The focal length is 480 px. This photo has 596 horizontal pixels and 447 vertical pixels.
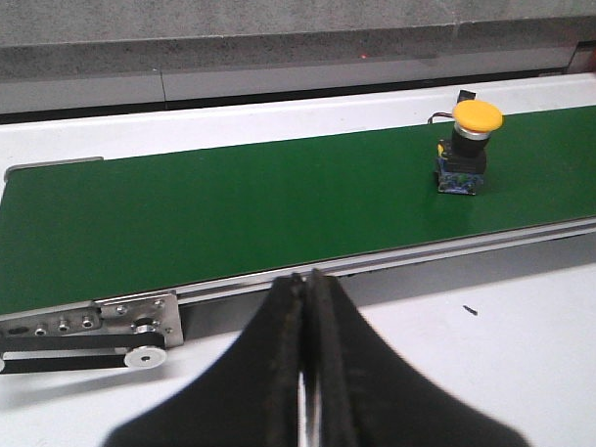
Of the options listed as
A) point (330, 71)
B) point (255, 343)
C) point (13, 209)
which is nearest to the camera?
point (255, 343)

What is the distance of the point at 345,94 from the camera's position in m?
0.65

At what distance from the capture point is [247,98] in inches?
24.56

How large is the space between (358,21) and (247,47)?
0.477 ft

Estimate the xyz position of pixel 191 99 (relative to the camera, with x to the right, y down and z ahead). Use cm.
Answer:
(-13.6, -15.9, 60.8)

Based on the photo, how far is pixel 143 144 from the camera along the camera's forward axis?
1.804 feet

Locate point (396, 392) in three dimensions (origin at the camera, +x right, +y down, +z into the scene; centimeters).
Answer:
(1.4, 2.3, 6.8)

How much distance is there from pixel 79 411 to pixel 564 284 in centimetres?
41.0

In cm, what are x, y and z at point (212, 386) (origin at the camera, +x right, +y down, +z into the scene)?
(-1.2, 2.3, 7.0)

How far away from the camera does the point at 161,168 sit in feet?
1.38

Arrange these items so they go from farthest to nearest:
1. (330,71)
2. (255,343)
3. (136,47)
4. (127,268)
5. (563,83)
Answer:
(563,83) > (330,71) > (136,47) > (127,268) > (255,343)

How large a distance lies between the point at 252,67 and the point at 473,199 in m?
0.32

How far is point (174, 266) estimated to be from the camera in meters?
0.35

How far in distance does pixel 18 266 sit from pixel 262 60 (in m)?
0.36

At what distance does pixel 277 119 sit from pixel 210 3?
0.17 meters

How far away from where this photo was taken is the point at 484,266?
45.0 cm

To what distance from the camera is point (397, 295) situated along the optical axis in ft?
1.39

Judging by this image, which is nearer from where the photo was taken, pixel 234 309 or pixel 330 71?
pixel 234 309

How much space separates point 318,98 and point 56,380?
44.9 cm

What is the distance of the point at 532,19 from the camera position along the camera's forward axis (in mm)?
617

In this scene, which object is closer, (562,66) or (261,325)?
(261,325)

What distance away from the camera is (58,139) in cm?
54.7

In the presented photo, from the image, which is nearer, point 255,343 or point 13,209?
point 255,343
